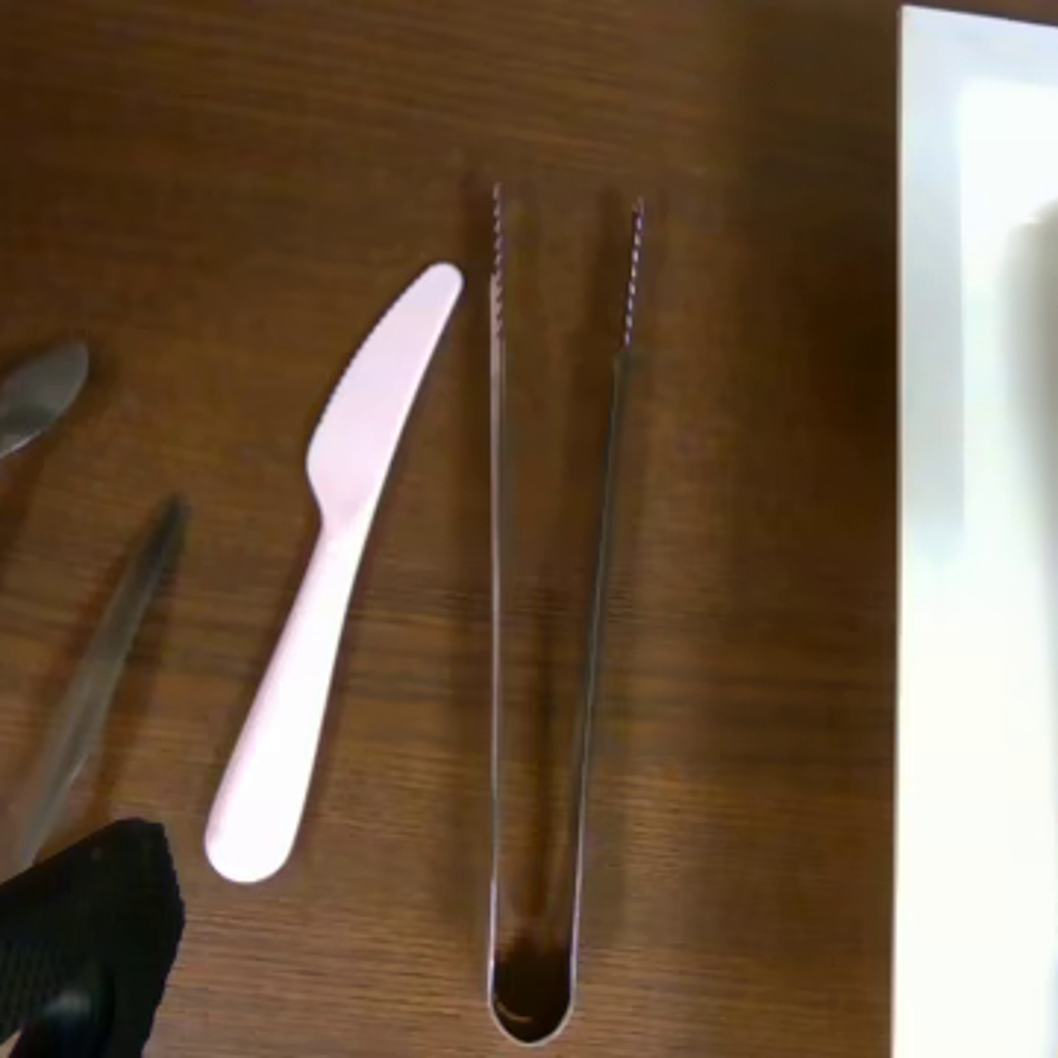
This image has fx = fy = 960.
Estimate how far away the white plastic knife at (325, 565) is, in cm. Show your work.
Physical size: about 16.5 cm
Opposite edges: (231, 881), (409, 287)
Apparent size = sqrt((409 - 231)^2 + (881 - 287)^2) = 620 px
Distance from the camera = focal length * physical size / apparent size = 960 * 16.5 / 620 = 25.5 cm
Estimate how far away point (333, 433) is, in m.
0.261
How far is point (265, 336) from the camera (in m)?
0.266
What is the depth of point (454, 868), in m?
0.247
